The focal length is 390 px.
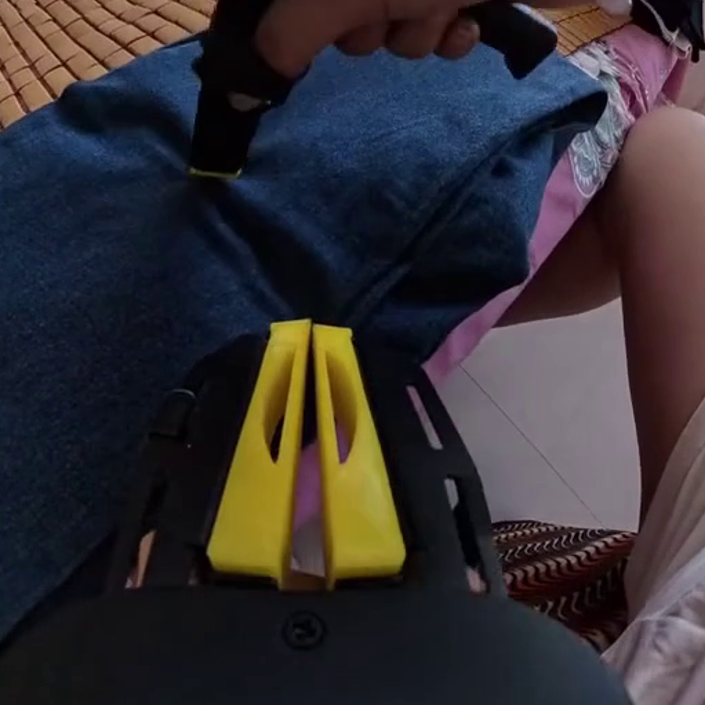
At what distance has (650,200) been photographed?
0.295 m

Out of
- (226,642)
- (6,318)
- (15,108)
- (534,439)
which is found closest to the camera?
(226,642)

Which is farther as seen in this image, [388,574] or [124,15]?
[124,15]

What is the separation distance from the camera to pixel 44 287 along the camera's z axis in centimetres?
17.4

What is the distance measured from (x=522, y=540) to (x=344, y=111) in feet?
2.201

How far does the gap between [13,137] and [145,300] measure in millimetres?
183

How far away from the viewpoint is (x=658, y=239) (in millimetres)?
282

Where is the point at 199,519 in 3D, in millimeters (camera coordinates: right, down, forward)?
(-28, 32, 66)

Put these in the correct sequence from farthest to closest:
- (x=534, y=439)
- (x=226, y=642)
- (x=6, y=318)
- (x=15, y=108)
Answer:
(x=534, y=439)
(x=15, y=108)
(x=6, y=318)
(x=226, y=642)

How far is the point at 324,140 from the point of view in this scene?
0.213 metres

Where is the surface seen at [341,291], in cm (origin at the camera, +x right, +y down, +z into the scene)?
(-0.5, -3.1, 19.8)

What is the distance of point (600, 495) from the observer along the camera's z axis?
847mm

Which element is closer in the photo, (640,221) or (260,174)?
(260,174)

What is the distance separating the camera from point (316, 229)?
20.3 cm

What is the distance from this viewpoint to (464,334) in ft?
0.845

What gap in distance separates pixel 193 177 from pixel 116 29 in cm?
27.5

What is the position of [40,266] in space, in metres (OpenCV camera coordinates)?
(-0.180, -0.047, 0.175)

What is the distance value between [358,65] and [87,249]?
227 mm

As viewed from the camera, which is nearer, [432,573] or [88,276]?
[432,573]

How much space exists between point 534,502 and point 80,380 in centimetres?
91.5

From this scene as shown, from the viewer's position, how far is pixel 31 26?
255 millimetres

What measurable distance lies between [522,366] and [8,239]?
0.957 metres

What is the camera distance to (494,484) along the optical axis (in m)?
0.811
